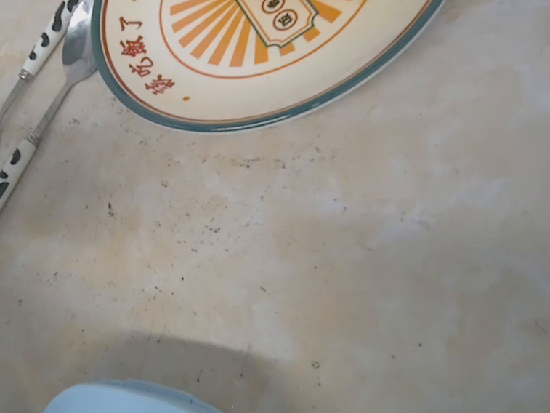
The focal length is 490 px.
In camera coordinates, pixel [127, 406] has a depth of 17 cm.
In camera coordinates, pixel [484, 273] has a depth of 20 cm.
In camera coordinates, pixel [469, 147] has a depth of 21 cm.
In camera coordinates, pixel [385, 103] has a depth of 23 cm.
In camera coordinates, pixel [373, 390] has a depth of 19 cm.
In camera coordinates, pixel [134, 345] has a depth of 22 cm.
